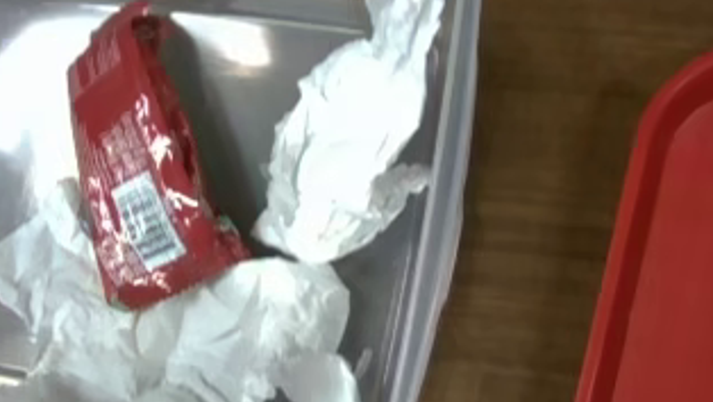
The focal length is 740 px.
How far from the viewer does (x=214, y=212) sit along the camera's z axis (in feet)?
0.873

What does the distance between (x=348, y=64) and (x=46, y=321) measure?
0.475 ft

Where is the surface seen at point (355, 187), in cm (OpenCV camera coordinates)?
(0.0, -0.4, 25.3)

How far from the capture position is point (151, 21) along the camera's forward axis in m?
0.296

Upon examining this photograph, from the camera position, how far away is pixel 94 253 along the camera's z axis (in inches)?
10.86

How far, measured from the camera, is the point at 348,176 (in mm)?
255

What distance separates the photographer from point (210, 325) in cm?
26.7

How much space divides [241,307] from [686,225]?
0.549 feet

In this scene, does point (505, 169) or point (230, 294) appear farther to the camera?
point (505, 169)

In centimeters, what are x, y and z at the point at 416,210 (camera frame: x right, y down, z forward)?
(2.3, 0.4, 28.5)

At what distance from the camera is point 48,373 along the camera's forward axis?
25.6cm

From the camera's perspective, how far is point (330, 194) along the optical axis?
257mm

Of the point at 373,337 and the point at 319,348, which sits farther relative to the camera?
the point at 373,337

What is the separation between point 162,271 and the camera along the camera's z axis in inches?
10.39

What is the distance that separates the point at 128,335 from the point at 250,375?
0.055 m

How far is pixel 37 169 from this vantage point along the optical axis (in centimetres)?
31.2

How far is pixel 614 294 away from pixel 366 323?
0.300 ft

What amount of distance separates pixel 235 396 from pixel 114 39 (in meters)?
0.140

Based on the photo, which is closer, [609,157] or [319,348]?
[319,348]

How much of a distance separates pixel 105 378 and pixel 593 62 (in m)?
0.220

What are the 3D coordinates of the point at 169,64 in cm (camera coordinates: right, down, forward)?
(-7.8, -5.6, 31.2)
